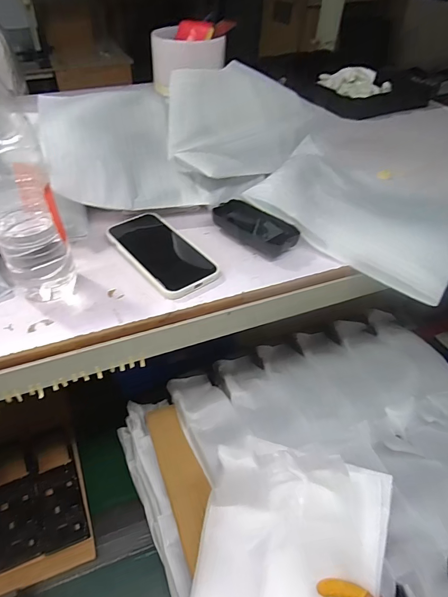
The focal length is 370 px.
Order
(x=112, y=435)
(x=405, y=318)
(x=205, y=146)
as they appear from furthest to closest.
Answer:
(x=405, y=318)
(x=112, y=435)
(x=205, y=146)

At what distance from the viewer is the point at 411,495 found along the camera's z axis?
0.540 meters

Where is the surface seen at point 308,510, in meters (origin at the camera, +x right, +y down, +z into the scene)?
(0.103, 0.265, 0.448)

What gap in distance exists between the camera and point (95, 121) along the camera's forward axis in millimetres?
511

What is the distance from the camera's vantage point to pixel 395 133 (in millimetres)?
835

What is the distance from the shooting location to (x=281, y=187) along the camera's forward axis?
0.484m

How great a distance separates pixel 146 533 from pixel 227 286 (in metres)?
0.489

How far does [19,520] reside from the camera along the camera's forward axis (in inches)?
24.05

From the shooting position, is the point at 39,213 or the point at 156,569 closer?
the point at 39,213

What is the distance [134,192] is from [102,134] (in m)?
0.093

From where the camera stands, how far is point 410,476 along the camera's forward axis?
556 millimetres

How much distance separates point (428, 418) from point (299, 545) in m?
0.330

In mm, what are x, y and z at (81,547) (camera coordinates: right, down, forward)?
(-248, 433, 585)

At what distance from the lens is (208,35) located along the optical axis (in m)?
0.872

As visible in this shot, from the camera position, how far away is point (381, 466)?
0.560 meters

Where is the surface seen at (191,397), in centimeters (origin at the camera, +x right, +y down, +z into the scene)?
(-6.1, 18.0, 64.7)

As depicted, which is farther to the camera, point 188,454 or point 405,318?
point 405,318

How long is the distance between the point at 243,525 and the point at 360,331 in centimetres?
48.0

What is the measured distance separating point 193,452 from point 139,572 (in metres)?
0.226

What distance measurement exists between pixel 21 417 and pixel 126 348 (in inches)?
19.08

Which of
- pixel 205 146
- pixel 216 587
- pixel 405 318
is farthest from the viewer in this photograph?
pixel 405 318

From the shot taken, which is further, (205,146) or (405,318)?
(405,318)

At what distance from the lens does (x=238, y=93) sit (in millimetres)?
498
